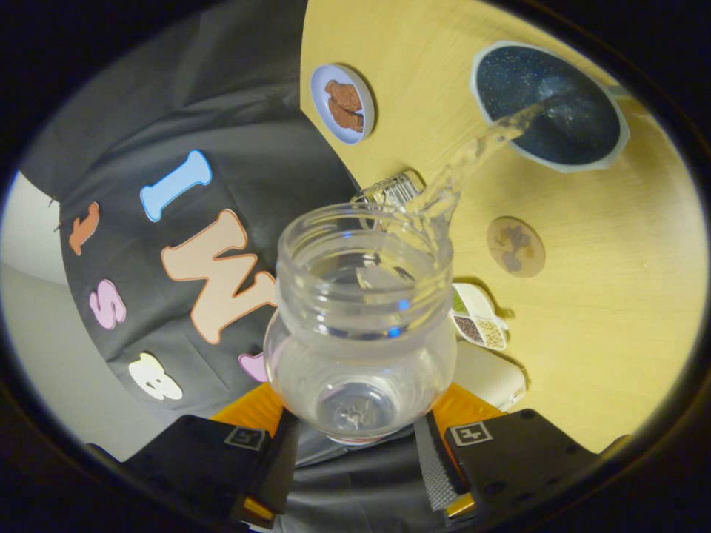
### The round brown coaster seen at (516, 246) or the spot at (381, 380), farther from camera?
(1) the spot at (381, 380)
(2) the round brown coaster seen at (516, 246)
(2)

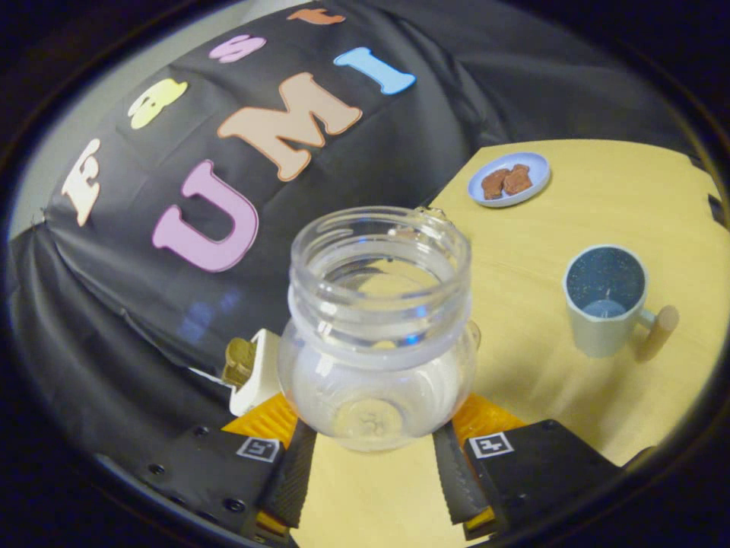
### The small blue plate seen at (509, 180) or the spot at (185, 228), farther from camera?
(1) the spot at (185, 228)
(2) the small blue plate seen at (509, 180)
(1)

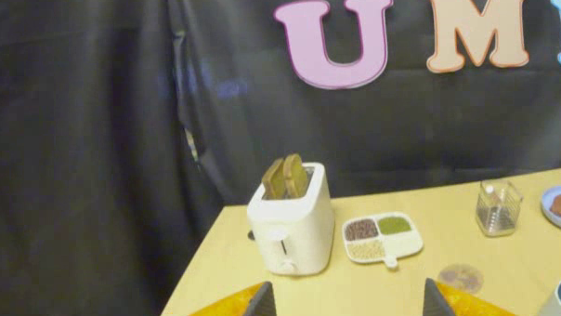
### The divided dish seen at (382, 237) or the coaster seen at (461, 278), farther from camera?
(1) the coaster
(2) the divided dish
(2)

